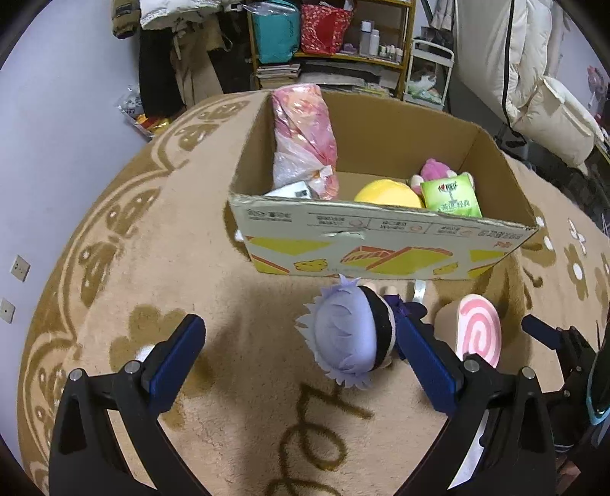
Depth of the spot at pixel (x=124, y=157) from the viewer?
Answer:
875 millimetres
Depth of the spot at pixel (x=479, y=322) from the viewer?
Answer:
145 millimetres
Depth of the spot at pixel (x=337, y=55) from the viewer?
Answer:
752 millimetres
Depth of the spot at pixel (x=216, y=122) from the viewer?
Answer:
389 millimetres
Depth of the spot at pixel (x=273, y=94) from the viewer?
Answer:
179 millimetres
